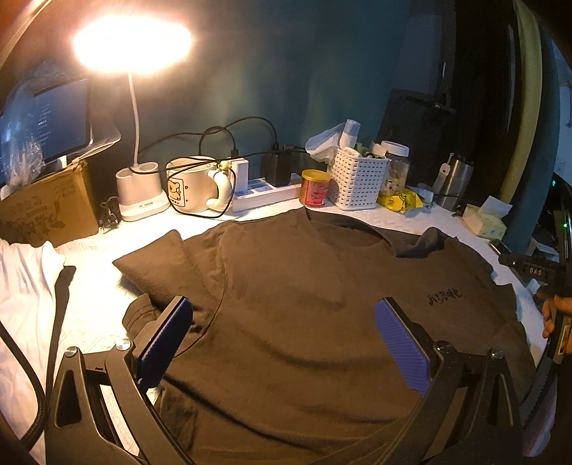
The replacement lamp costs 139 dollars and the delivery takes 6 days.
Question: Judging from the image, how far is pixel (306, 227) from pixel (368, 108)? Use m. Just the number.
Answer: 0.280

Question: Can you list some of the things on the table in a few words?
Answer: Brown garment, mug, lamp, can, white basket

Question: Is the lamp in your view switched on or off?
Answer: Switched on, glowing brightly

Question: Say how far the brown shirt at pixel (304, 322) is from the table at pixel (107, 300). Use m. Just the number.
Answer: 0.228

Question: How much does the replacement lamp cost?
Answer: The replacement lamp costs 139 dollars.

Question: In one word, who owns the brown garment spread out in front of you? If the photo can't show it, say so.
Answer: Unknown

